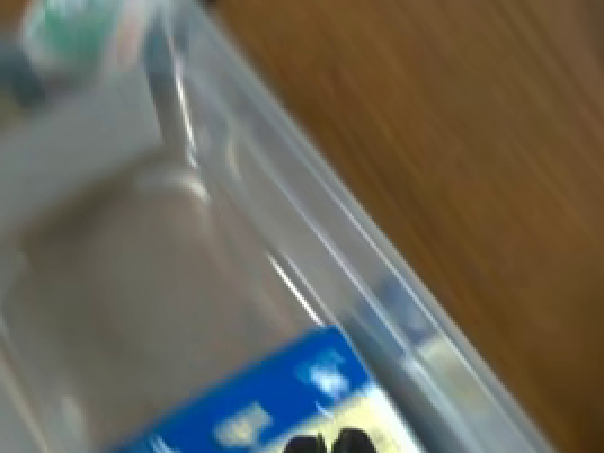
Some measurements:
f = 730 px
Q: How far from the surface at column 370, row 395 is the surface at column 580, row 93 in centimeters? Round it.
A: 19
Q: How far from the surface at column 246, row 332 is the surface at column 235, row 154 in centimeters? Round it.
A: 8
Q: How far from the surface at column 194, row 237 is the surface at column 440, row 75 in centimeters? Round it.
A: 14
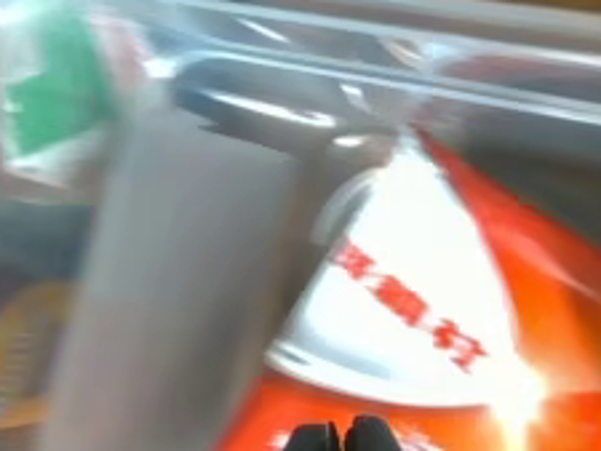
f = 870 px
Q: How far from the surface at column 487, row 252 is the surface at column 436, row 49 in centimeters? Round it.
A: 6
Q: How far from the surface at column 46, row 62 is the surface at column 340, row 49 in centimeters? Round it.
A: 5
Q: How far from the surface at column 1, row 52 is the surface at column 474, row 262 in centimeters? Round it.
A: 8
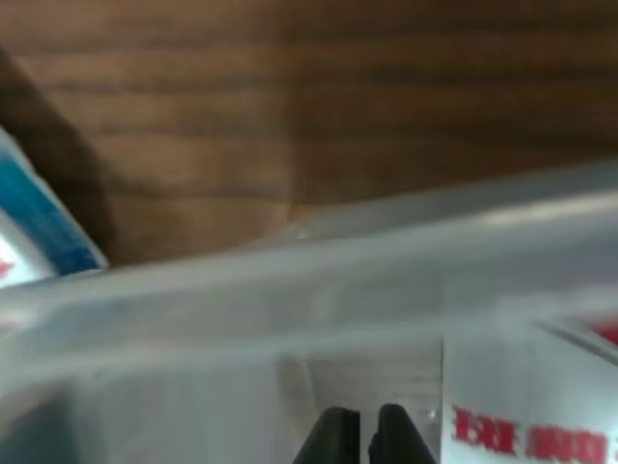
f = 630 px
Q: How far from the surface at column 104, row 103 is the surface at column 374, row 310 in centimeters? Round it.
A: 8
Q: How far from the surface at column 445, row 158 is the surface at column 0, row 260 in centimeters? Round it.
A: 9
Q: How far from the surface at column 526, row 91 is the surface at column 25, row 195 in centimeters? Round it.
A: 11
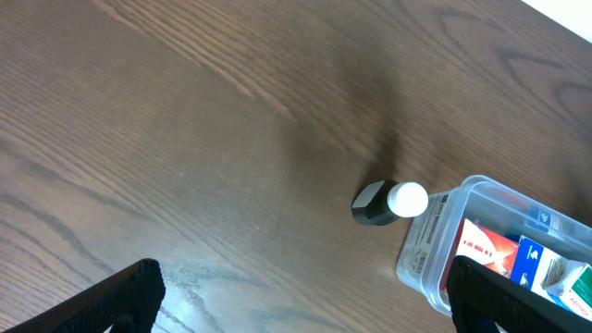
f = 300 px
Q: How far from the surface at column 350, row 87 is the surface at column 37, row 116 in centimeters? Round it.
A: 37
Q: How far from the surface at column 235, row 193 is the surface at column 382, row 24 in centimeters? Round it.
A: 30
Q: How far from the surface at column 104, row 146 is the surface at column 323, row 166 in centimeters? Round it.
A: 25
